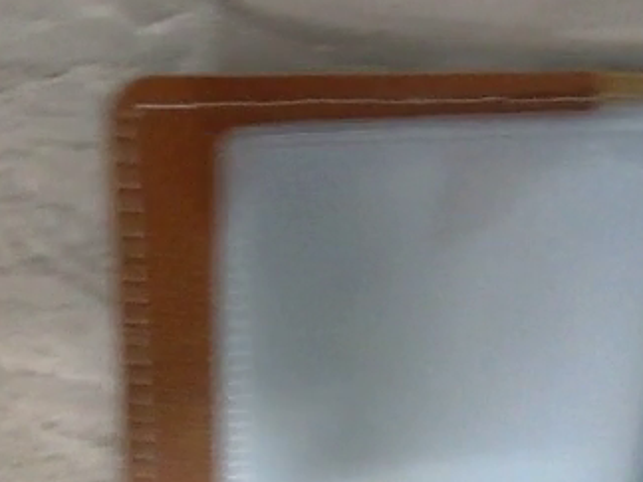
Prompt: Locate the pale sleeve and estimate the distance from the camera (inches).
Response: 455,383, 4.6 inches

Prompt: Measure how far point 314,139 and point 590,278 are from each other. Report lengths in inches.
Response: 1.7

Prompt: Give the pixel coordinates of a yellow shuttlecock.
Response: no yellow shuttlecock in this image

